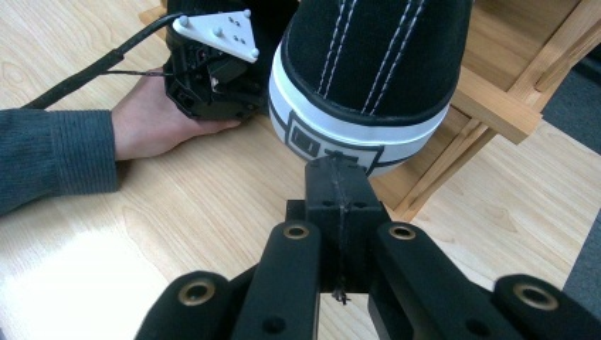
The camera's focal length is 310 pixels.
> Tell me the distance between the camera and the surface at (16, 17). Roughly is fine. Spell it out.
four hundred thirty-two millimetres
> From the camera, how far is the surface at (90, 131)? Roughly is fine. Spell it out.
two hundred seventy-seven millimetres
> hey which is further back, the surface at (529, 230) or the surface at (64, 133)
the surface at (529, 230)
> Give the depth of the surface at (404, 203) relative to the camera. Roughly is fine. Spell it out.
three hundred thirty-four millimetres
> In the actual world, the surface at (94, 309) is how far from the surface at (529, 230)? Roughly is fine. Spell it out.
four hundred forty-eight millimetres
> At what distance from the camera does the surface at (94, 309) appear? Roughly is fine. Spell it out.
two hundred sixty-eight millimetres
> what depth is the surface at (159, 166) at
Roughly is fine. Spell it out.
three hundred forty millimetres
